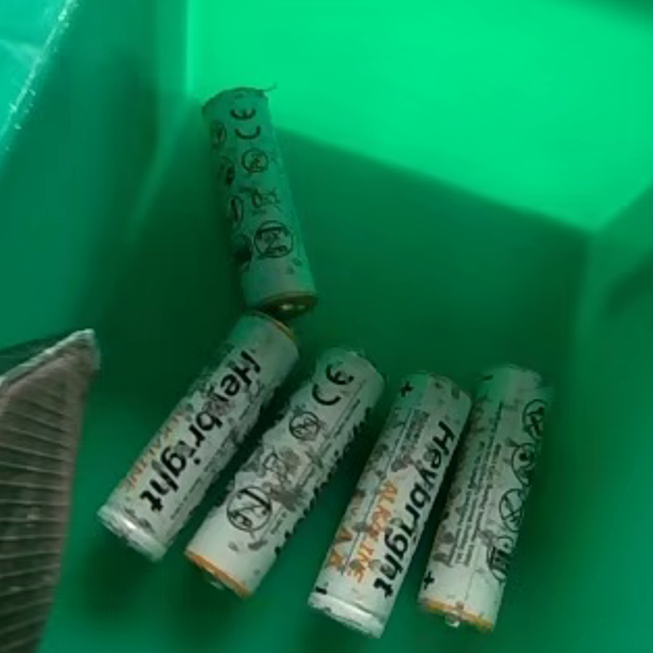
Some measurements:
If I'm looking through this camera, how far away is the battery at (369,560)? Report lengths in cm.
about 16.7 centimeters
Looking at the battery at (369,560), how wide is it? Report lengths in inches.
about 0.6 inches
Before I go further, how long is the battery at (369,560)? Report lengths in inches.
about 2.3 inches
